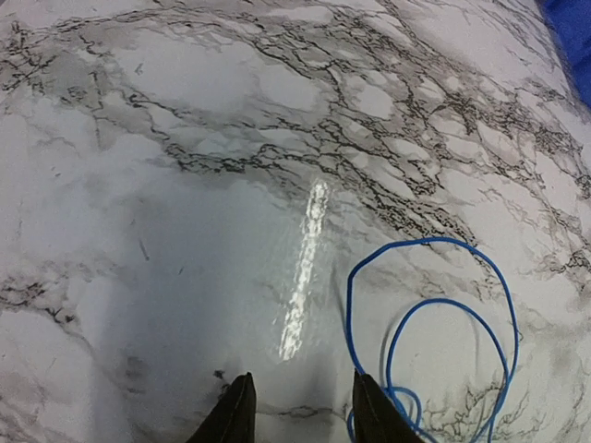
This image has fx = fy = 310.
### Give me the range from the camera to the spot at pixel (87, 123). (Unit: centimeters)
11.7 cm

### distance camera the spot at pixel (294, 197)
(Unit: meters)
0.129 m

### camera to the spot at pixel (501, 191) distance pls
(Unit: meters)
0.156 m

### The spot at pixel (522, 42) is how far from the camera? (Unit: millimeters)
216 mm

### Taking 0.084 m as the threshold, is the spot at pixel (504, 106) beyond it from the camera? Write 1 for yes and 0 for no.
1

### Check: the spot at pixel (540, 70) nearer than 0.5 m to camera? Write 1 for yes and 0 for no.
1

